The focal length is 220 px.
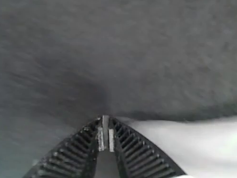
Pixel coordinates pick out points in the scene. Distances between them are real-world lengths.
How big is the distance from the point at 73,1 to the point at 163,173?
0.089m

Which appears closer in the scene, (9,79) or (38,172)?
(38,172)

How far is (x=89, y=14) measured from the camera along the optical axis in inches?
4.31

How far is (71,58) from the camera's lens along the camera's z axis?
0.117m

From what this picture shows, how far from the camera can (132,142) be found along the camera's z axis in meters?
0.103

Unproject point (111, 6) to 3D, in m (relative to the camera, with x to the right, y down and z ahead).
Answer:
(-0.003, -0.040, 0.108)

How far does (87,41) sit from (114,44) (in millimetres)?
14

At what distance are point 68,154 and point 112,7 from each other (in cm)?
7.2

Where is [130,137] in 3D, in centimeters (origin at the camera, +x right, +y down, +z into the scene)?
(0.6, 2.4, 10.6)

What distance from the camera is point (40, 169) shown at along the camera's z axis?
3.38 inches

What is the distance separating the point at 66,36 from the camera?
0.114m

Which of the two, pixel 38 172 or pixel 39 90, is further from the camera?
pixel 39 90

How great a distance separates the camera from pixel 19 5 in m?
0.110

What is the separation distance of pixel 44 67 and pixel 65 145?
0.045m

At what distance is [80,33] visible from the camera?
113 mm

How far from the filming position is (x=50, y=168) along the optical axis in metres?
0.086

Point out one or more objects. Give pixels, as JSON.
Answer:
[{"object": "pale cloth", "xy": [217, 143]}]
